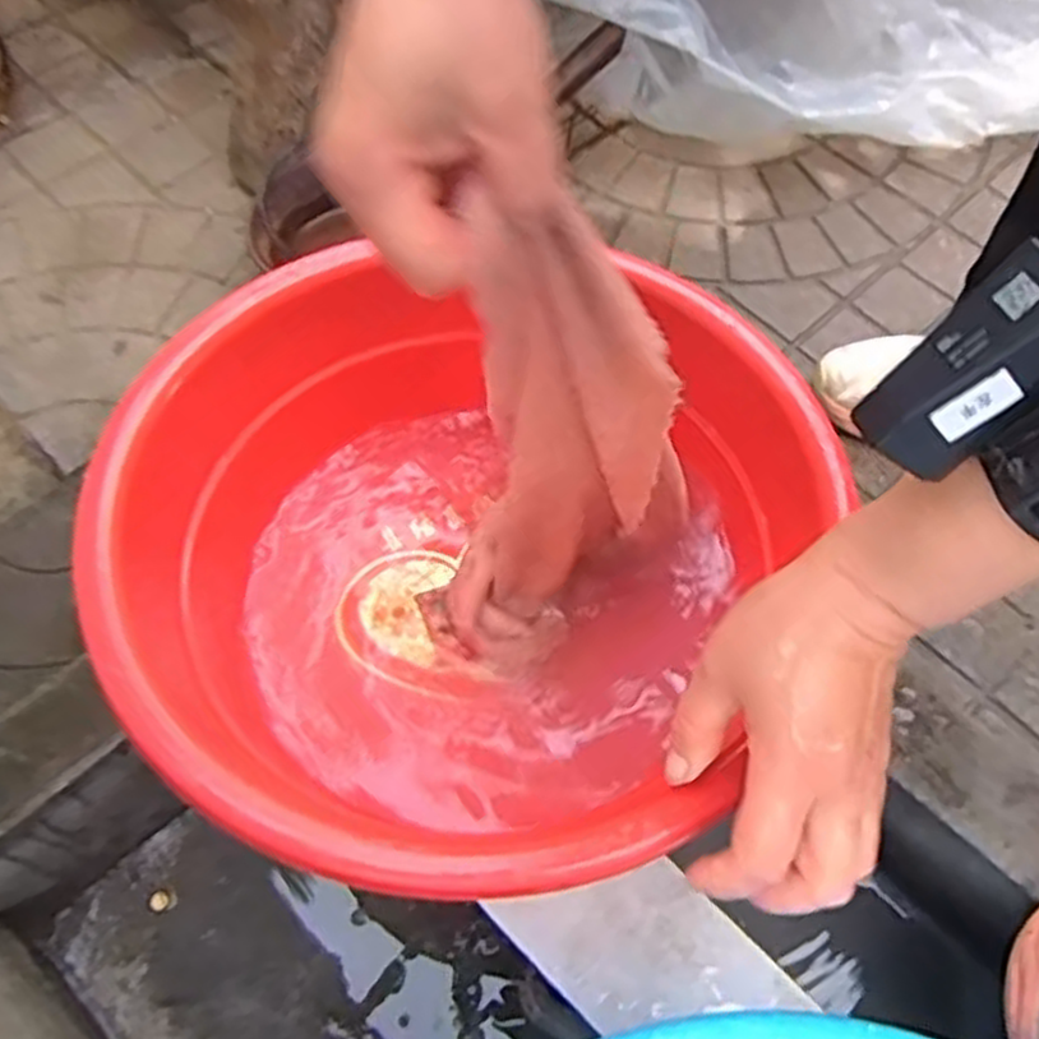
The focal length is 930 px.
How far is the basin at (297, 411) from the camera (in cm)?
46.7
